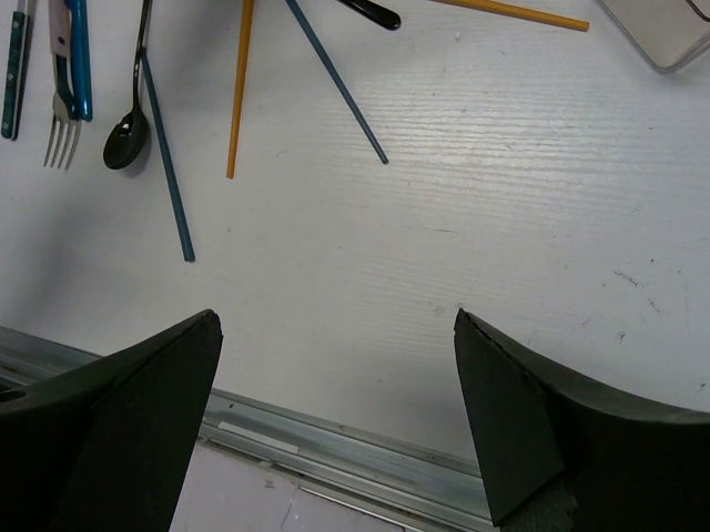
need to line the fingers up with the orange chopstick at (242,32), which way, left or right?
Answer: Left.
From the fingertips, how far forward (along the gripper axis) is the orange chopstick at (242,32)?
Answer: 27.2 cm.
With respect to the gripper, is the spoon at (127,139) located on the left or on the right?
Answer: Left.
